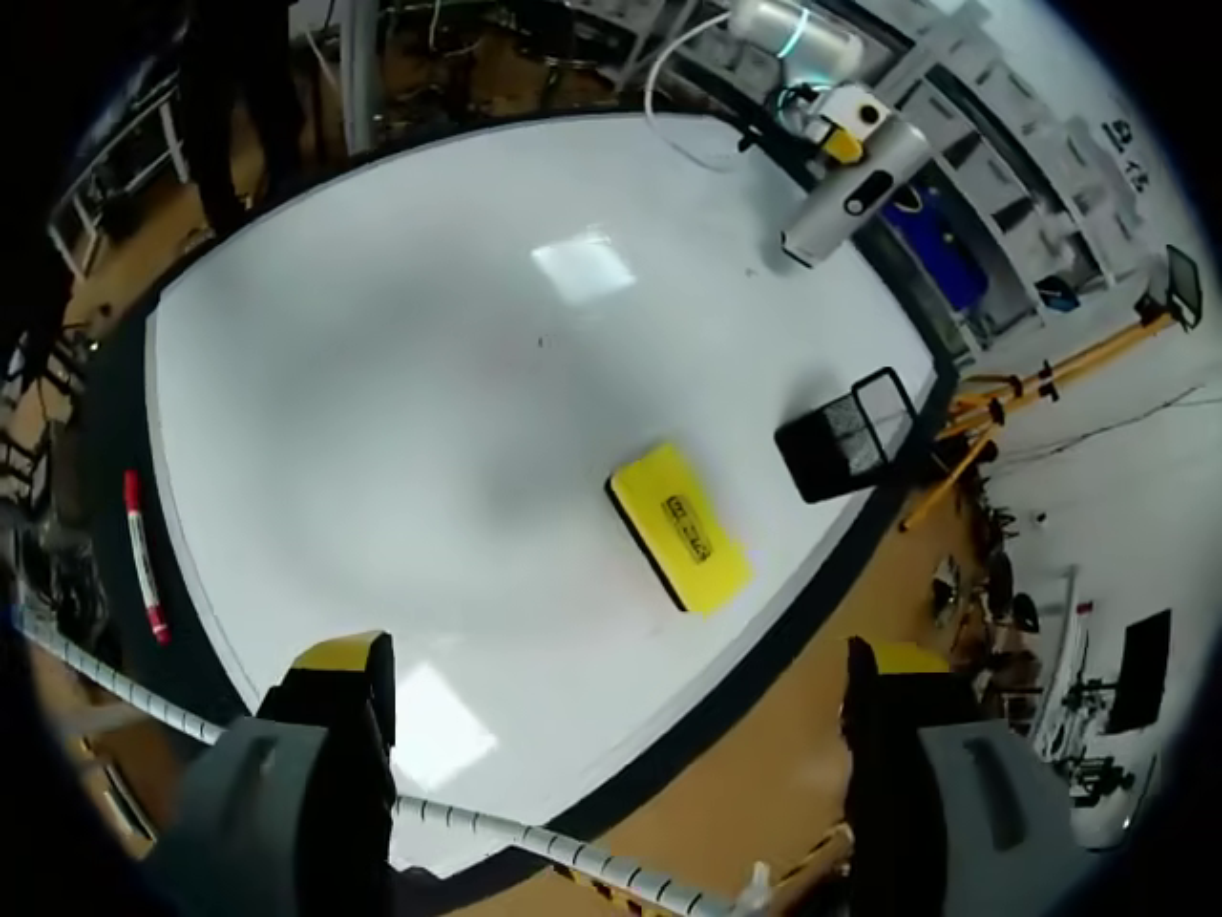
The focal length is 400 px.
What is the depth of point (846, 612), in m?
1.268
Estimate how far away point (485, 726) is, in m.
0.205
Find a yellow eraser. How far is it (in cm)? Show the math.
Position in the image: (663, 505)
Edge pixels: (646, 553), (714, 510)
Span in pixels = √((714 - 646)² + (553 - 510)²) = 80 px
Actual span ≈ 5.3 cm
Distance from the camera = focal length × actual span / span in pixels = 400 × 5.3 / 80 = 26.5 cm
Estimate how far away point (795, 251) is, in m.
0.318
